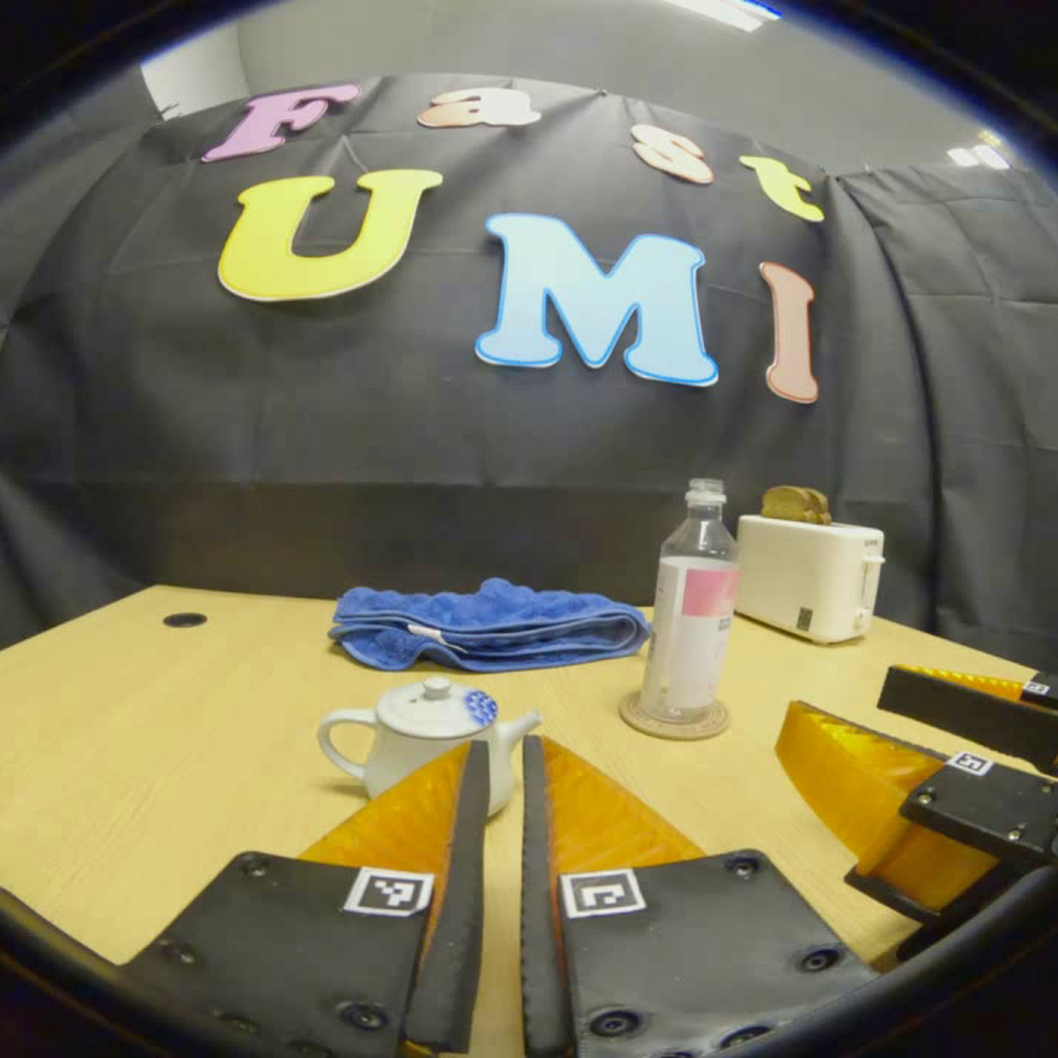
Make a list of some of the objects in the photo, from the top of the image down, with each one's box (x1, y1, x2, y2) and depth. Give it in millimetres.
1. yellow letter: [217, 169, 442, 301]; 500 mm
2. blue letter: [476, 213, 719, 386]; 603 mm
3. pink letter: [760, 262, 818, 404]; 642 mm
4. clear plastic bottle: [638, 479, 738, 724]; 300 mm
5. white toaster: [735, 516, 885, 642]; 483 mm
6. blue towel: [329, 577, 649, 672]; 461 mm
7. white teapot: [317, 676, 541, 816]; 196 mm

